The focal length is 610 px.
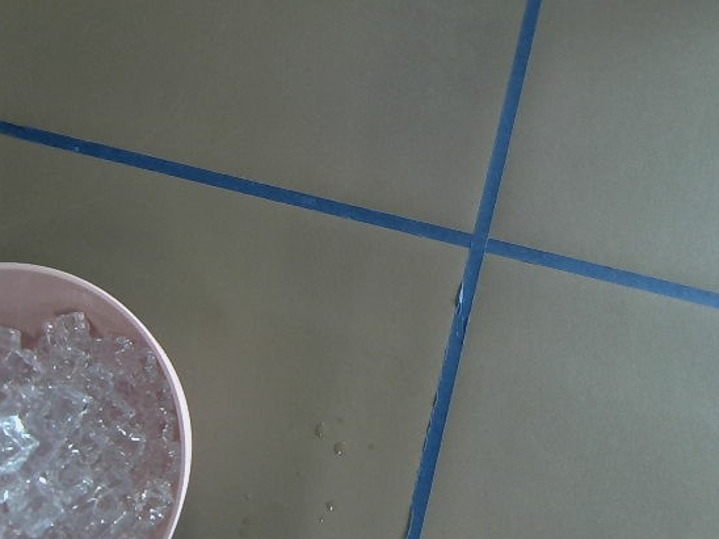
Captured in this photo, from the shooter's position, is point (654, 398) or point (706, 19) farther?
point (706, 19)

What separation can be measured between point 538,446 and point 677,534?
0.339 feet

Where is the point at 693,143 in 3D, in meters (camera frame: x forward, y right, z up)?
(0.433, 0.235, 0.089)

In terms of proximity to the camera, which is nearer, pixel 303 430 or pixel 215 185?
pixel 303 430

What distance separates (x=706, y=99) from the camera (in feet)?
1.438

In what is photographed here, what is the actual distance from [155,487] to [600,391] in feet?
0.944

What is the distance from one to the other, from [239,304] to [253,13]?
0.214 m

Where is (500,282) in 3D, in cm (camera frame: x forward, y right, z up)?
(41.5, 9.6, -0.9)

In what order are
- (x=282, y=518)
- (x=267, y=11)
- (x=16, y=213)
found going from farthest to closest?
(x=267, y=11) → (x=16, y=213) → (x=282, y=518)

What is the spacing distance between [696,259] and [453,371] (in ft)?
0.605

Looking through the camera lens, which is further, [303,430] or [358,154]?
[358,154]

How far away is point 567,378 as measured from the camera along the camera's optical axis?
0.405 m

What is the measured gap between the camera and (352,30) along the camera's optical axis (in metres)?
0.443

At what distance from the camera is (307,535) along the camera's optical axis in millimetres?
386

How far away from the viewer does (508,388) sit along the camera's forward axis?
40.3 cm

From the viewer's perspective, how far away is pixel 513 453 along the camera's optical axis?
1.301 feet

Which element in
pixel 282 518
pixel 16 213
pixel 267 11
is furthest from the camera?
pixel 267 11

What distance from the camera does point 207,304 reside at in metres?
0.410

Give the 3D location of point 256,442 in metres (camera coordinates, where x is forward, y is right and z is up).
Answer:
(0.395, -0.068, -0.114)

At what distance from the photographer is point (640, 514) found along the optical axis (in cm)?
39.2

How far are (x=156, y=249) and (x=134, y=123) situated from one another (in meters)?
0.093

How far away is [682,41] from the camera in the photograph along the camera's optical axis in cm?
44.5

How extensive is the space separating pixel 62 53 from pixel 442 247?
1.011 ft
